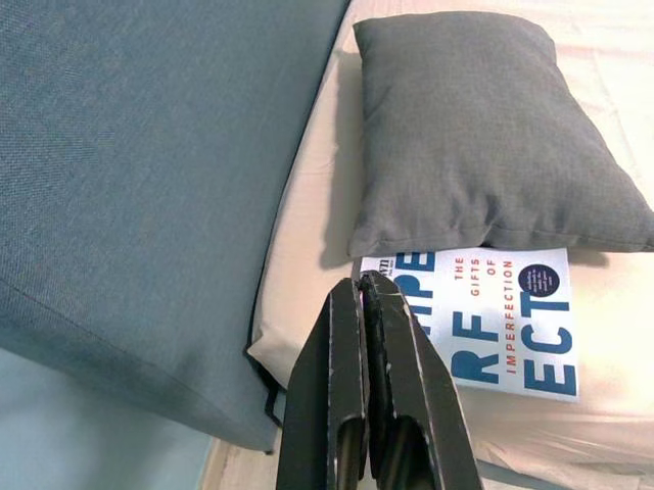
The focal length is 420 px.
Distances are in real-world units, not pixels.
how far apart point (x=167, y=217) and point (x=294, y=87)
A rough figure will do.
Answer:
That's roughly 12 inches.
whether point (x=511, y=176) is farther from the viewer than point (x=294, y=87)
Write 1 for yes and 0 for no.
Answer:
0
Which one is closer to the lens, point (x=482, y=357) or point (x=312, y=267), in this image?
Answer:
It looks like point (x=482, y=357) is nearer.
